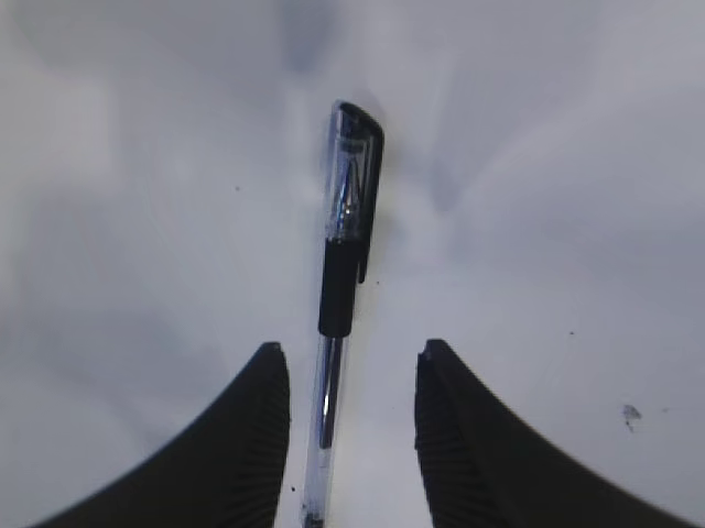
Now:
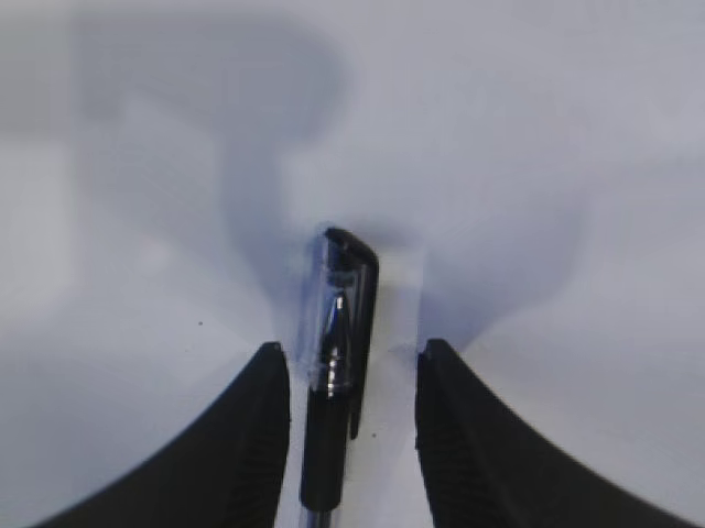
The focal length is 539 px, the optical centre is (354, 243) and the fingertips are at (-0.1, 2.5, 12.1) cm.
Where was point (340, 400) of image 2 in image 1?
[351, 248]
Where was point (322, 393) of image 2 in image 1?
[336, 241]
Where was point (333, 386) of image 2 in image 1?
[344, 235]
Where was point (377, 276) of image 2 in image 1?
[382, 146]
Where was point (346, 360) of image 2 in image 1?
[355, 215]
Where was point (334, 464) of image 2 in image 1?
[346, 298]
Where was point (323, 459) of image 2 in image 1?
[336, 295]
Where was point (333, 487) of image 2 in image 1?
[344, 318]
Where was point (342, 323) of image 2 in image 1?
[352, 184]
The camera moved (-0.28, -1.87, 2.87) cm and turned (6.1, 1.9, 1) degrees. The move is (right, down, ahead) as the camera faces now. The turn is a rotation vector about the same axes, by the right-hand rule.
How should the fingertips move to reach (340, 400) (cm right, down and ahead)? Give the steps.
In image 1: (351, 248)
Lens distortion: small
With the camera's turn undone = (351, 248) rotated by (-6.1, -1.9, -1) degrees = (334, 306)
Disparity in y = 306 - 400 = -94 px
Pixels from centre = 306 - 243 = 63 px
Depth = (focal length * move down - pixels from centre * move ahead) / disparity = (539 * (-1.87) - 63 * 2.87) / (-94) = (-1007.93 - 180.81) / (-94) = -1188.74 / (-94) = 12.6 cm
Right of the camera = (x - centre x) * depth / focal length = (340 - 354) * 12.6 / 539 = -0.3 cm
Down from the camera = (y - centre y) * depth / focal length = (400 - 243) * 12.6 / 539 = 3.7 cm
Offset = (right, down, depth) - fingertips = (-0.3, 3.7, 12.6) - (-0.1, 2.5, 12.1) = (-0.2, 1.2, 0.5) cm
Is that point where the fingertips would close? maybe
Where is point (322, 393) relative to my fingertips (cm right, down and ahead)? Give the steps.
In image 1: (336, 241)
Lens distortion: small
With the camera's turn undone = (336, 241) rotated by (-6.1, -1.9, -1) degrees = (318, 299)
Disparity in y = 299 - 393 = -94 px
Pixels from centre = 299 - 243 = 56 px
Depth = (focal length * move down - pixels from centre * move ahead) / disparity = (539 * (-1.87) - 56 * 2.87) / (-94) = (-1007.93 - 160.72) / (-94) = -1168.65 / (-94) = 12.4 cm
Right of the camera = (x - centre x) * depth / focal length = (322 - 354) * 12.4 / 539 = -0.7 cm
Down from the camera = (y - centre y) * depth / focal length = (393 - 243) * 12.4 / 539 = 3.5 cm
Offset = (right, down, depth) - fingertips = (-0.7, 3.5, 12.4) - (-0.1, 2.5, 12.1) = (-0.6, 1.0, 0.3) cm
Is that point where the fingertips would close? yes
